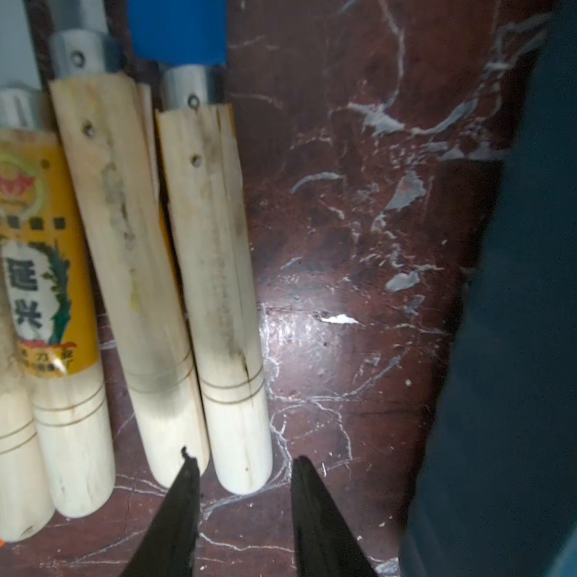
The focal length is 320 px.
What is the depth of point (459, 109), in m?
0.10
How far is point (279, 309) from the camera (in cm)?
12.5
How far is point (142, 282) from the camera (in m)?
0.09
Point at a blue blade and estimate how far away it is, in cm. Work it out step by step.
Position in the image: (177, 29)
Edges: (131, 32), (225, 32)
Apparent size = 225 - 131 = 94 px
Actual size ≈ 2.3 cm
Depth = focal length · actual size / apparent size = 320 · 2.3 / 94 = 7.8 cm
